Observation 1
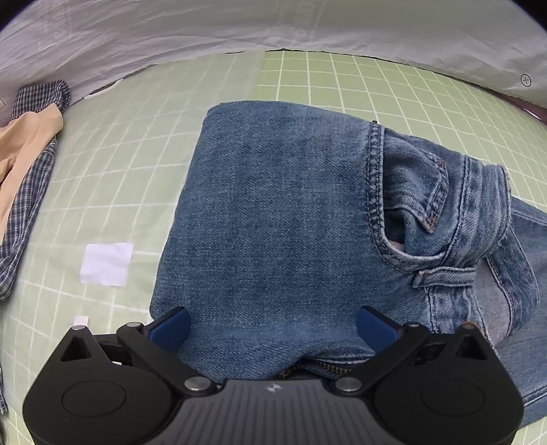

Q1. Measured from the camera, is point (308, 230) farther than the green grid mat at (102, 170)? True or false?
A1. false

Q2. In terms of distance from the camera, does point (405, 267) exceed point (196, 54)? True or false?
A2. false

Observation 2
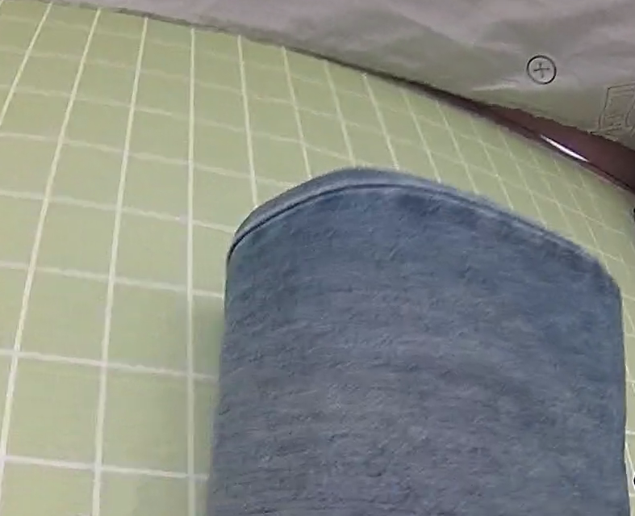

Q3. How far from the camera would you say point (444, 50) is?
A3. 20.5 in

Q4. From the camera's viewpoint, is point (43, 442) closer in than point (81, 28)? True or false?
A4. true

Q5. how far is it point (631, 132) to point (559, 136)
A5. 3.6 in

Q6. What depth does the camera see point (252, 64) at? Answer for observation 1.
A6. 11.9 in

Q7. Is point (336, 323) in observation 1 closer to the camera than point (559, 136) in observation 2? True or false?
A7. true

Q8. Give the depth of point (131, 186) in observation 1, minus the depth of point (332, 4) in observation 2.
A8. -10.6 in

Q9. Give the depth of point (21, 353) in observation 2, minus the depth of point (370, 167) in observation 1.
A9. 4.0 in

